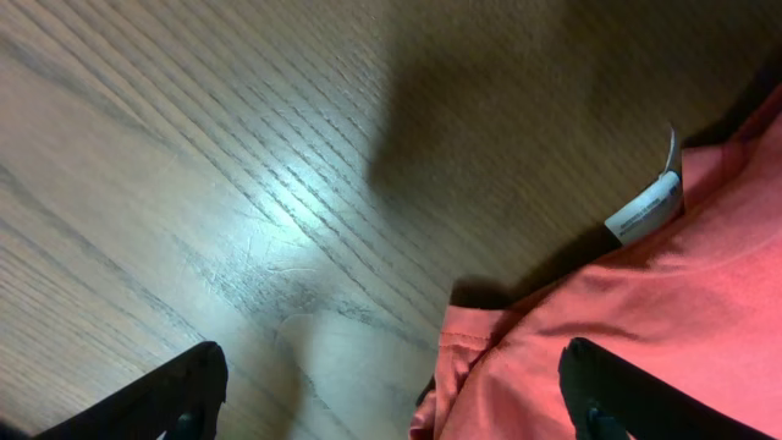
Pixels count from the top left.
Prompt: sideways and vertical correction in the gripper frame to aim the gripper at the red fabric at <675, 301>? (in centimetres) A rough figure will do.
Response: 11 cm to the right, 3 cm down

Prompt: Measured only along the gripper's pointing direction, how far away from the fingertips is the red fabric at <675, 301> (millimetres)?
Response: approx. 57 mm

